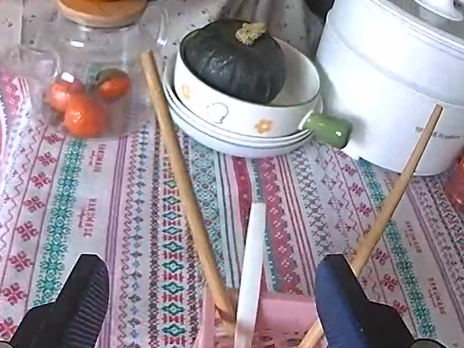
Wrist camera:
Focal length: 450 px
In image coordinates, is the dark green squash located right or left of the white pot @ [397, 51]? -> left
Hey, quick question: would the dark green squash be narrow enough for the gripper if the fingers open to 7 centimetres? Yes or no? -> no
